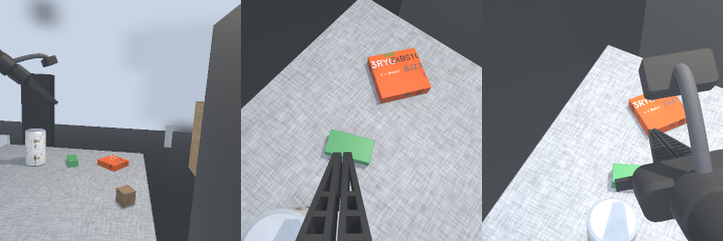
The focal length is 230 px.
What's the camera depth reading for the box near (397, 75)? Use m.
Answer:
0.368 meters
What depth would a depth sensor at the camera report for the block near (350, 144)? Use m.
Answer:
0.322 meters
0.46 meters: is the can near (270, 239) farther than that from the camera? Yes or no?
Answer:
no
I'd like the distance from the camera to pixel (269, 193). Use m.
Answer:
0.316 meters
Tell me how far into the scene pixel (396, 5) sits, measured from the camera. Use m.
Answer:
1.448 meters
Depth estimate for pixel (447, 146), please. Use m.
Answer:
0.356 meters
